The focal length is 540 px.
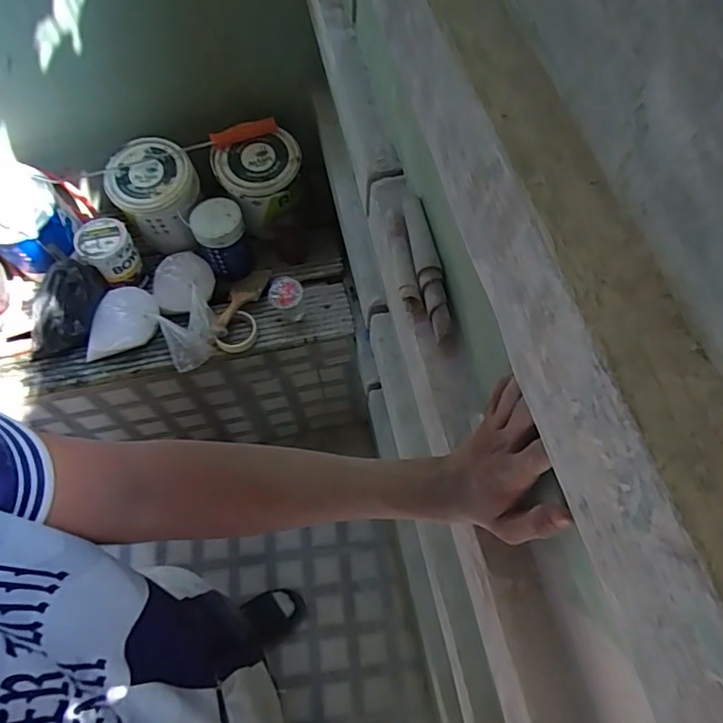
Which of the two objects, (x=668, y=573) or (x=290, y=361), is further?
(x=290, y=361)

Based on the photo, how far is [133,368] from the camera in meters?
1.12

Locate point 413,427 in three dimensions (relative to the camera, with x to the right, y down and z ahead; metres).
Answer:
(0.076, 0.096, 0.775)

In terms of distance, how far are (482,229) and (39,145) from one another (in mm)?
1142

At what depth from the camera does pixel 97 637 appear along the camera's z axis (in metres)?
0.36

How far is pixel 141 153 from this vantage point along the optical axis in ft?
3.57

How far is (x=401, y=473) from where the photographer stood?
436 millimetres

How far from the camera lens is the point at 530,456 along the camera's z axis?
0.34 meters

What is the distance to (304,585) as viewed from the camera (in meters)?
1.44

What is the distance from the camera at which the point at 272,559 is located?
57.60 inches

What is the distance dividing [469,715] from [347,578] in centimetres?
82.6

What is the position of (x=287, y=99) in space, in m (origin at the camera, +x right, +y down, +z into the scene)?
(-0.169, -0.599, 1.226)

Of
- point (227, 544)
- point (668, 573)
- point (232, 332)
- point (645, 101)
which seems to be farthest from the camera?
point (227, 544)

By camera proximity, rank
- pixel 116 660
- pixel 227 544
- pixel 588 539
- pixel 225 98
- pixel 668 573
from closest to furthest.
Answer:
pixel 668 573
pixel 588 539
pixel 116 660
pixel 225 98
pixel 227 544

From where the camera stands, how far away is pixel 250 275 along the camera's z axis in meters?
1.22

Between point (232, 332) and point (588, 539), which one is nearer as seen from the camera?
point (588, 539)

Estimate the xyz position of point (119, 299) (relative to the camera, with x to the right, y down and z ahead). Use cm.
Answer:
(-48.4, -12.5, 107.1)

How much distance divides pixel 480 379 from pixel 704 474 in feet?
1.00

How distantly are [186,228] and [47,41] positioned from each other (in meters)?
0.39

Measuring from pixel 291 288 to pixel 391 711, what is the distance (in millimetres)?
1057

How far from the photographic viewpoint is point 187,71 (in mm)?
1229

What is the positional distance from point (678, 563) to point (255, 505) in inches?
11.89

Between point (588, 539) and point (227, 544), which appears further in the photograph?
point (227, 544)
